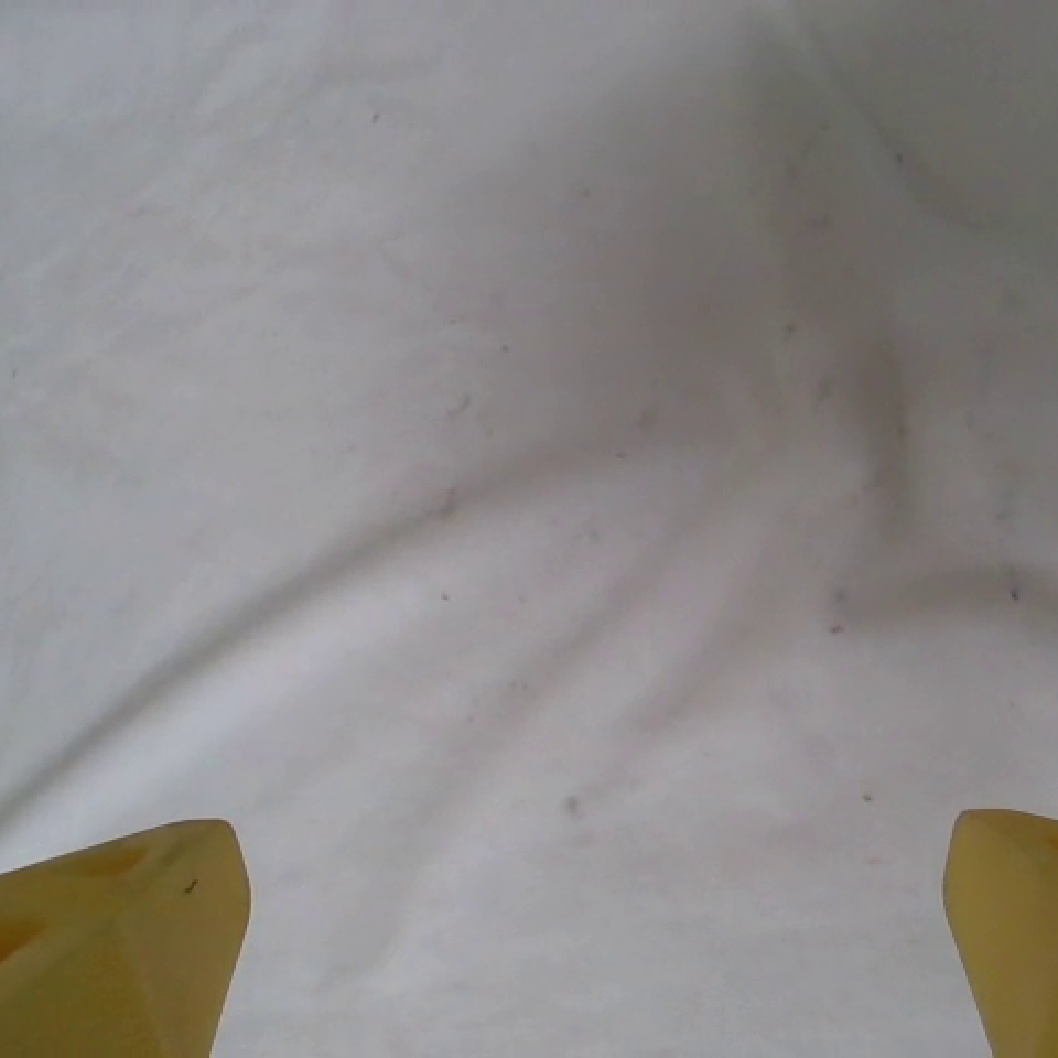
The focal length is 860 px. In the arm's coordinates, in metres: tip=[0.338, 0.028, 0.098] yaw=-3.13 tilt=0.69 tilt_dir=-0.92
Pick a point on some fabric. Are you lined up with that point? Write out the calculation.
Fabric: pixel (583, 468)
Going straight down, the gripper lands at: (783, 745)
Gap right in the image ≈ -0.041 m
Gap up in the image ≈ 0.058 m
Image right, in the arm's axes = (cos(yaw), sin(yaw)) = (cos(-3.13), sin(-3.13)) = (-1.000, -0.012)
Image up, in the arm's axes = (-sin(yaw), cos(yaw)) = (0.012, -1.000)
Move = gap right × image right + gap up × image up = -0.041 × (-1.000, -0.012) + 0.058 × (0.012, -1.000) = (0.042, -0.058) m
Goal = tip + move = (0.338, 0.028) + (0.042, -0.058) = (0.380, -0.030) m
Length of the move = √(0.042² + (-0.058)²) = 0.072 m
Lined up (within 0.02 m)? 0.072 ≥ 0.02, so no
